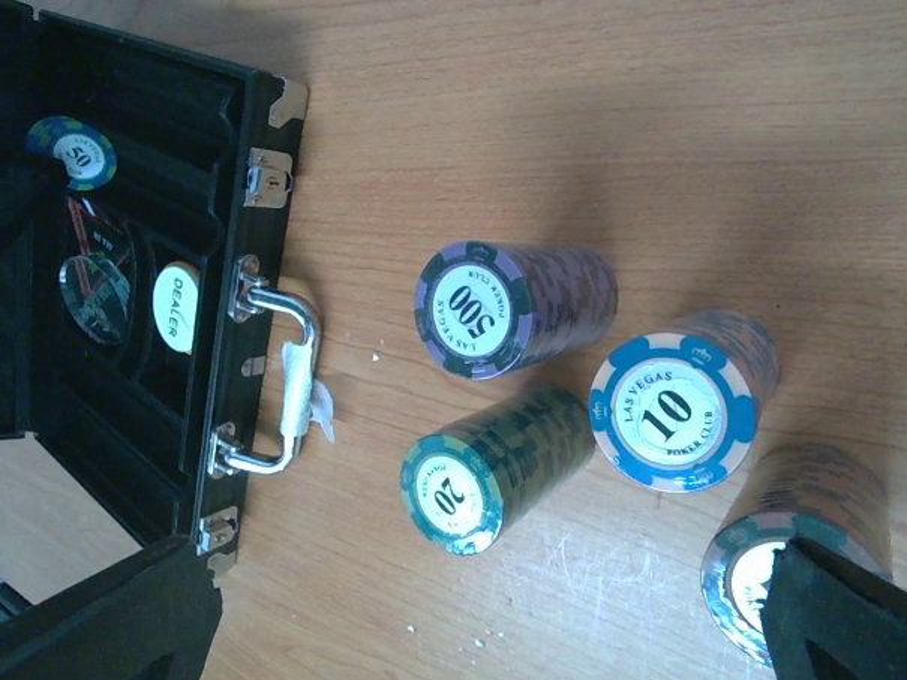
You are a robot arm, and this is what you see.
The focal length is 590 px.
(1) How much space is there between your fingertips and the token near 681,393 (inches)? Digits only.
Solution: 2.7
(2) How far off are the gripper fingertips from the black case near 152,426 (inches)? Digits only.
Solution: 13.7
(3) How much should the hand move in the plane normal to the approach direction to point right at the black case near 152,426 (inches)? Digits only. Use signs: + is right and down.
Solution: [-8.5, 5.1]
